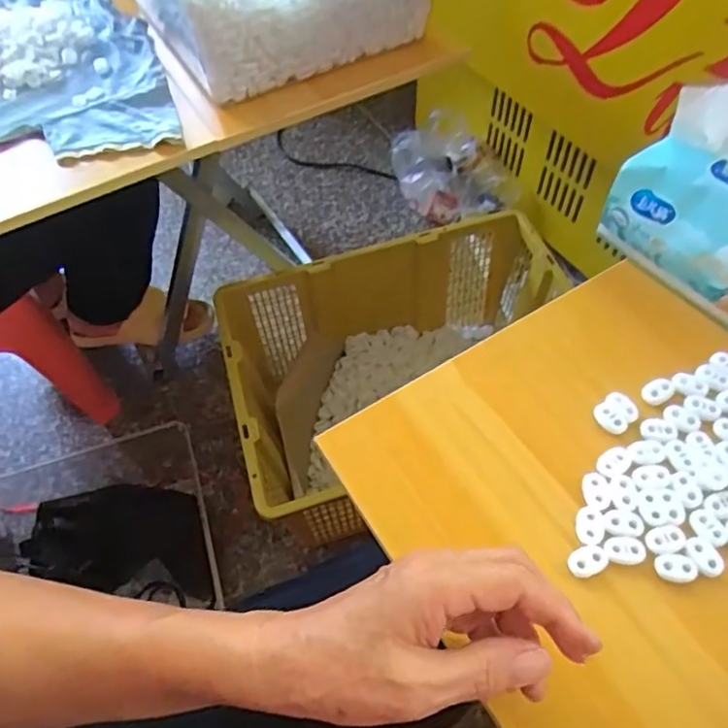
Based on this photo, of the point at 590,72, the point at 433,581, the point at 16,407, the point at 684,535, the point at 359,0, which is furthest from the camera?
the point at 16,407

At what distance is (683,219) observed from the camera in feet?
1.374

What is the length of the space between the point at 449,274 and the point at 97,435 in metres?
0.639

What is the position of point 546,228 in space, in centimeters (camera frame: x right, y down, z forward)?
(34.0, -25.3, 113.0)

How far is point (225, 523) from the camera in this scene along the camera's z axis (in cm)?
92.2

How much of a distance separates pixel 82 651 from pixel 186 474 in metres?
0.706

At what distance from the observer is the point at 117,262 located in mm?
828

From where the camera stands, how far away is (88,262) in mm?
815

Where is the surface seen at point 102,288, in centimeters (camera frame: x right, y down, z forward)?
(-39.3, -11.3, 90.9)

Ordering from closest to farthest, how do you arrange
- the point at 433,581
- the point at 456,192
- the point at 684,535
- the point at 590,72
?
the point at 433,581 < the point at 684,535 < the point at 590,72 < the point at 456,192

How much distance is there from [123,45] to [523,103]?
62.9 cm

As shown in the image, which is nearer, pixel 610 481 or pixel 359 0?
pixel 610 481

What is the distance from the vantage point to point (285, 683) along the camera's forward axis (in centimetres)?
26.1

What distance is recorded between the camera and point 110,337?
3.257ft

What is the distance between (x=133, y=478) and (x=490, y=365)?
0.713m

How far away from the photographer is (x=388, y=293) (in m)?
0.936

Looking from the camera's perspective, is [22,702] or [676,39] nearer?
[22,702]

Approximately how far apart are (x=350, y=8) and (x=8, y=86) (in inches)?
14.08

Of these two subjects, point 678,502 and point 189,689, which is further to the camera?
point 678,502

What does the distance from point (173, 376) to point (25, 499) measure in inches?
11.57

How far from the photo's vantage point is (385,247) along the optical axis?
87.2cm

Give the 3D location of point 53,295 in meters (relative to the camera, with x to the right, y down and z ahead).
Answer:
(-0.548, -0.121, 1.068)

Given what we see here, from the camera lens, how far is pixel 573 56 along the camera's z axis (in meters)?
0.807
